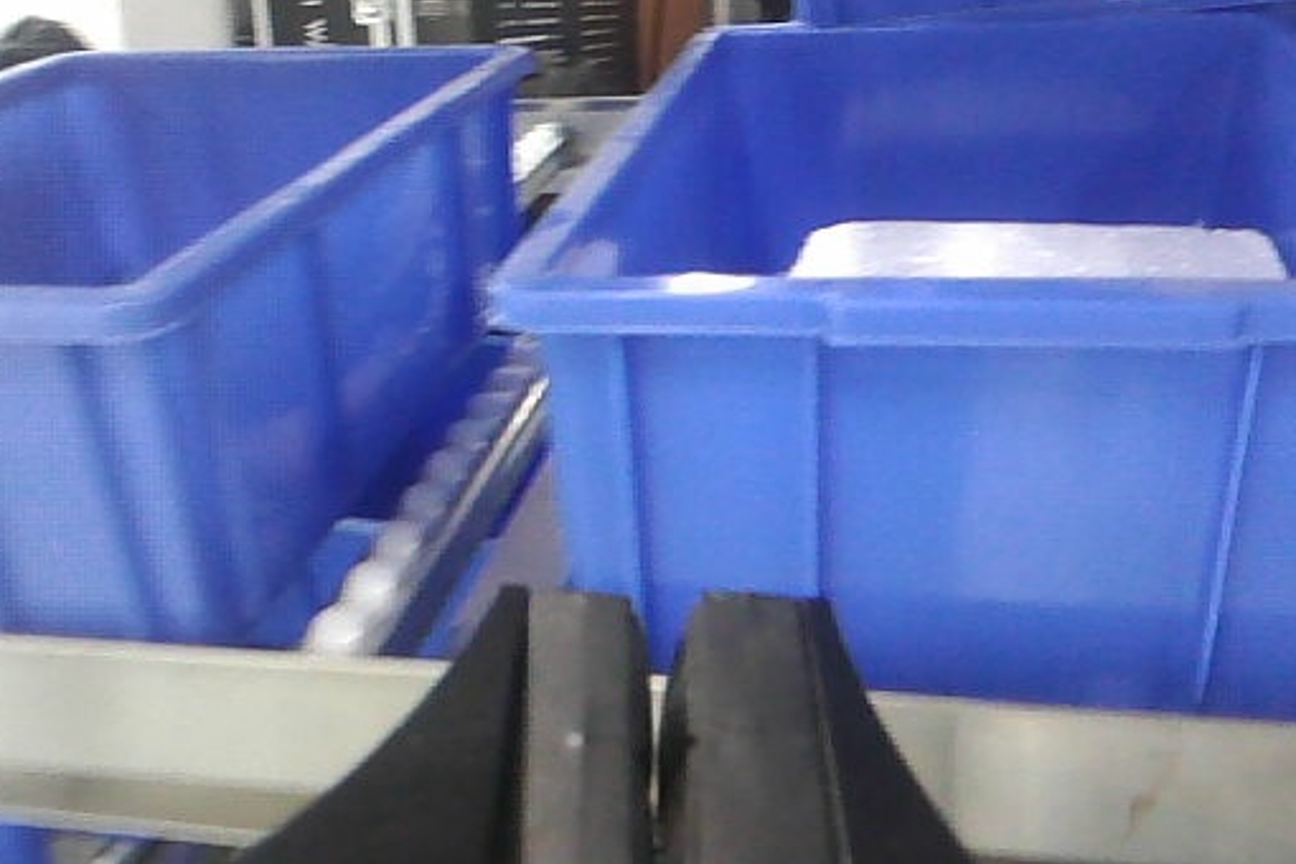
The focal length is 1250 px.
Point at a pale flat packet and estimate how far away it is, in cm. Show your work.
Location: (1035, 247)
Edges: (801, 249), (1277, 252)
Size in pixels = √((1277 - 801)² + (252 - 249)²) = 476 px
Real size ≈ 27.0 cm
Distance = focal length · real size / size in pixels = 1250 · 27.0 / 476 = 70.9 cm
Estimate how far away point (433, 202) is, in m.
0.743
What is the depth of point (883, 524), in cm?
45.8
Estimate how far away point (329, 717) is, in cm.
51.3
